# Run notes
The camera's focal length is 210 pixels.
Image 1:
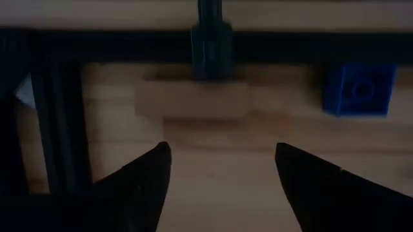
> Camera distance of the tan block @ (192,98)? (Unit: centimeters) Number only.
13.9
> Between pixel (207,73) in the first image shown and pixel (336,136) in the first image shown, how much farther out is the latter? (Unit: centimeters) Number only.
3.4
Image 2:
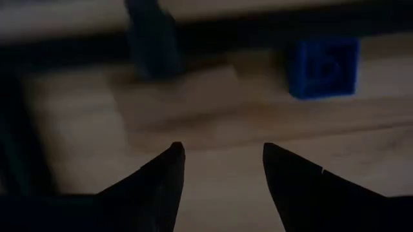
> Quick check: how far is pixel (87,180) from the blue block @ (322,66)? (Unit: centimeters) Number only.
17.7
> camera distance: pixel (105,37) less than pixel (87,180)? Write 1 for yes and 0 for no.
1
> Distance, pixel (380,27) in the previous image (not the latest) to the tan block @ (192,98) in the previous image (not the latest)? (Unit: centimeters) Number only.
13.6
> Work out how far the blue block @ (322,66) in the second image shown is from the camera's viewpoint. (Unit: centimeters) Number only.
11.7
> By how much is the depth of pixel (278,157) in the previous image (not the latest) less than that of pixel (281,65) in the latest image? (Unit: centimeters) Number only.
3.1
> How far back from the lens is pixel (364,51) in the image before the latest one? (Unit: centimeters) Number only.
12.8
